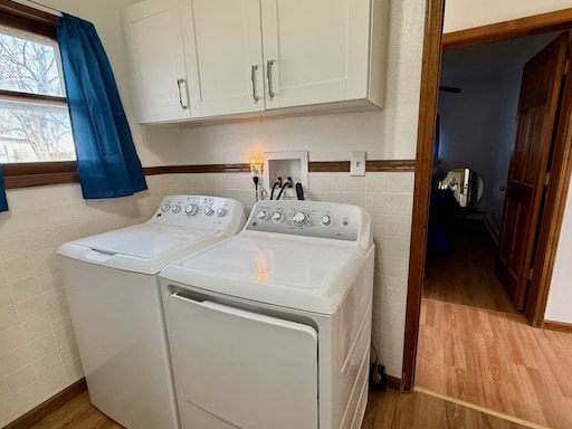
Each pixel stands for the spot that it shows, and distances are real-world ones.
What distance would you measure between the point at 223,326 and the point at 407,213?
989mm

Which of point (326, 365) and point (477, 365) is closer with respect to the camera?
point (326, 365)

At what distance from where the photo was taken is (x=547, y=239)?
194 cm

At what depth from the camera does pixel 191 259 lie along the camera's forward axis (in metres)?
1.13

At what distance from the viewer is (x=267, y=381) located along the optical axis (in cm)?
90

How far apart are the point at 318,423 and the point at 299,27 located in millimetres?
1436

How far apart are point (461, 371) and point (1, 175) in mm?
2568

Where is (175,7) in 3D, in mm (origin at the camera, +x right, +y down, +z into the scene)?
(-538, -1012, 1475)

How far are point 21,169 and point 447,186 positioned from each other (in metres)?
2.72

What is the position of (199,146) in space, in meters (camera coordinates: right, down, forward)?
(-0.58, -0.45, 1.99)

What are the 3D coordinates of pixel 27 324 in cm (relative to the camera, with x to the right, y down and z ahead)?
(-127, 55, 145)

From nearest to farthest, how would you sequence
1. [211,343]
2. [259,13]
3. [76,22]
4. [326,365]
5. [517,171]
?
1. [326,365]
2. [211,343]
3. [259,13]
4. [76,22]
5. [517,171]

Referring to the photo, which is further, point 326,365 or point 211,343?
point 211,343

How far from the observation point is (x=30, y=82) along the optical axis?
147 cm

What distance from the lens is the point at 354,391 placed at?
1156 mm

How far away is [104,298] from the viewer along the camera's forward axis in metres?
1.25

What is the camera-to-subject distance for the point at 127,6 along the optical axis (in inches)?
68.1

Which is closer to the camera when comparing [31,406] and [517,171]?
[31,406]

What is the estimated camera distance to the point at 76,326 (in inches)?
57.1

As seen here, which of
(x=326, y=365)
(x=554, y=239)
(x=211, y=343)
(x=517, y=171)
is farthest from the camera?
(x=517, y=171)

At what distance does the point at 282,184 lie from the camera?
169 cm

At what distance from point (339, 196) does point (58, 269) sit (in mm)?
1531

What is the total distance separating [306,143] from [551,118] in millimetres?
1739
